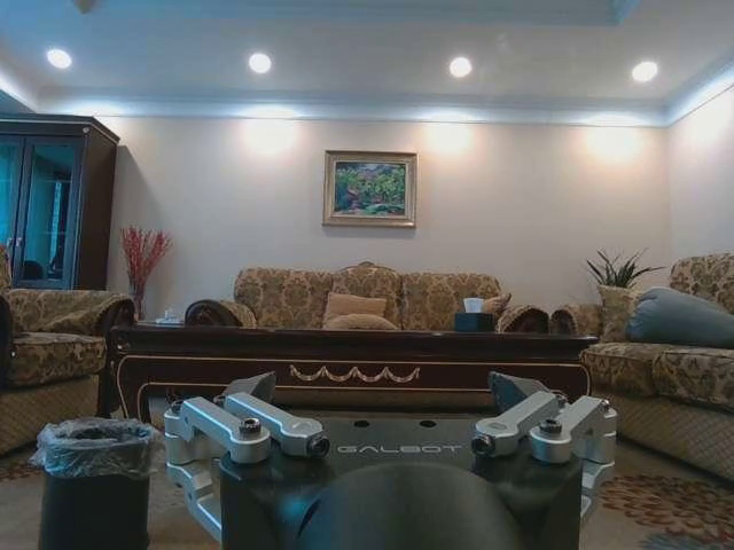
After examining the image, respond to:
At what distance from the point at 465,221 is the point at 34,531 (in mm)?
3444

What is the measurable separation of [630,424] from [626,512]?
2.671 feet

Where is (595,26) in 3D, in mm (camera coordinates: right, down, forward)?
(1596, -1712, 3033)

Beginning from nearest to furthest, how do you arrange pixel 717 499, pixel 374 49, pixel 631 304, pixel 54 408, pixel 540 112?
pixel 717 499
pixel 54 408
pixel 631 304
pixel 374 49
pixel 540 112

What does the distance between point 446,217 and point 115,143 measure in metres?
2.966

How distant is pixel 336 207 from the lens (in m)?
3.901

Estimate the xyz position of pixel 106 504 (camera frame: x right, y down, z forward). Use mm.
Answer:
(-579, 516, 1007)

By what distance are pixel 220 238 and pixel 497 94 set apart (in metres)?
2.729

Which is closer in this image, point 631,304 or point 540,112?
point 631,304

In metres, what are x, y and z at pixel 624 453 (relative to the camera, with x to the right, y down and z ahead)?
(1.137, 0.762, 1.924)

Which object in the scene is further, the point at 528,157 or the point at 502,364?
the point at 528,157

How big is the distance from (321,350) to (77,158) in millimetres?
3068

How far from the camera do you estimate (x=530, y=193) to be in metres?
3.926

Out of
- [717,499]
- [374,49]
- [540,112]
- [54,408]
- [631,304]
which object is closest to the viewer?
[717,499]

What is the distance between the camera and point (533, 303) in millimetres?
3746

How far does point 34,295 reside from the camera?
2325 millimetres

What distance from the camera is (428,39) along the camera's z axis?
3.228 metres

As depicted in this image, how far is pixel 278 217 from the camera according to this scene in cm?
389.3

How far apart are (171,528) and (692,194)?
4.305 m

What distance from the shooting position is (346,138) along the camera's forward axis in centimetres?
398.2

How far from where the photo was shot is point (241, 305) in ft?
11.170

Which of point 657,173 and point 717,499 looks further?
point 657,173

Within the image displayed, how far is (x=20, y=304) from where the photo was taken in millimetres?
2270
